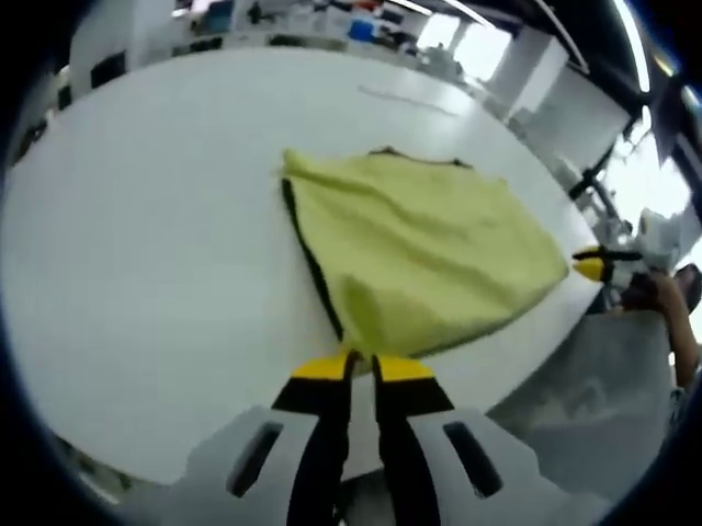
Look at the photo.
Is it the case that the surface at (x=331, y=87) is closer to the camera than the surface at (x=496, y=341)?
No.

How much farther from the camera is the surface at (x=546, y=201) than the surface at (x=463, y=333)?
26.2 cm.

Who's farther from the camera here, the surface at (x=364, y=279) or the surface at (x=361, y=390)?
The surface at (x=364, y=279).

